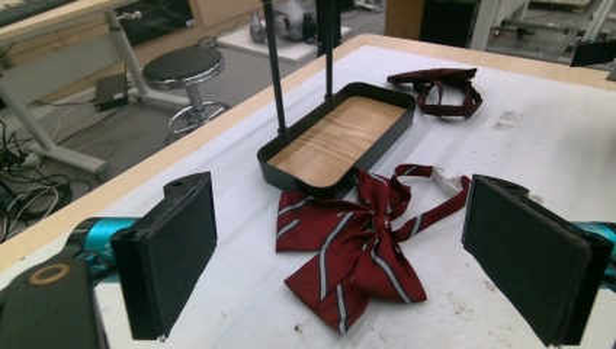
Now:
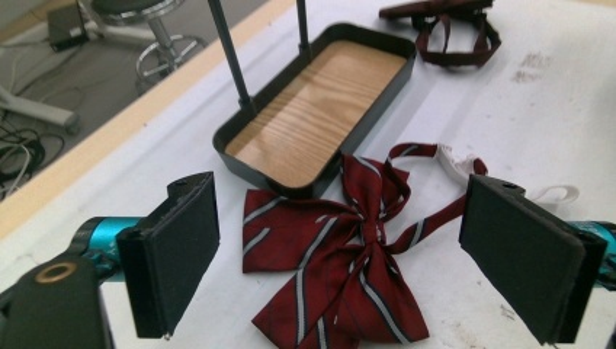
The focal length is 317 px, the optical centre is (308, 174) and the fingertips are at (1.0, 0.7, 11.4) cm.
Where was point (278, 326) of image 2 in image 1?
[305, 287]
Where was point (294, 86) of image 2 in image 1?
[320, 125]
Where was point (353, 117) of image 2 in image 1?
[365, 146]
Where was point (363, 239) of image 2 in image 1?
[374, 227]
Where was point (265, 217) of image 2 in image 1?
[295, 211]
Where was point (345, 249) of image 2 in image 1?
[359, 235]
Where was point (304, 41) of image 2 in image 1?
[329, 92]
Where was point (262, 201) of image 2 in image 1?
[293, 200]
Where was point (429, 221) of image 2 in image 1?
[426, 216]
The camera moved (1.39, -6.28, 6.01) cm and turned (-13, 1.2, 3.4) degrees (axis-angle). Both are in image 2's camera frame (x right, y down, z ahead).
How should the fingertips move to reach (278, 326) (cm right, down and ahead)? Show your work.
In image 1: (305, 287)
Lens distortion: small
Without the rotation = (305, 287) rotated by (13, -1.2, -3.4) degrees = (303, 211)
Parallax in y = 211 − 326 = -115 px
Pixels from centre = 211 − 174 = 37 px
Depth = (focal length × move down − pixels from centre × move ahead) / parallax = (317 × (-6.28) − 37 × 6.01) / (-115) = (-1990.76 − 222.37) / (-115) = -2213.13 / (-115) = 19.2 cm
Right of the camera = (x − centre x) × depth / focal length = (278 − 308) × 19.2 / 317 = -1.8 cm
Down from the camera = (y − centre y) × depth / focal length = (326 − 174) × 19.2 / 317 = 9.2 cm
Offset = (right, down, depth) − fingertips = (-1.8, 9.2, 19.2) − (1.0, 0.7, 11.4) = (-2.8, 8.5, 7.8) cm
Between the fingers? no
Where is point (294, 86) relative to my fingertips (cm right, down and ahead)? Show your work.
In image 1: (320, 125)
Lens distortion: small
Without the rotation = (320, 125) rotated by (13, -1.2, -3.4) degrees = (309, 47)
Parallax in y = 47 − 86 = -39 px
Pixels from centre = 47 − 174 = -127 px
Depth = (focal length × move down − pixels from centre × move ahead) / parallax = (317 × (-6.28) − (-127) × 6.01) / (-39) = (-1990.76 − (-763.27)) / (-39) = -1227.49 / (-39) = 31.5 cm
Right of the camera = (x − centre x) × depth / focal length = (294 − 308) × 31.5 / 317 = -1.4 cm
Down from the camera = (y − centre y) × depth / focal length = (86 − 174) × 31.5 / 317 = -8.7 cm
Offset = (right, down, depth) − fingertips = (-1.4, -8.7, 31.5) − (1.0, 0.7, 11.4) = (-2.4, -9.4, 20.1) cm
Between the fingers? no
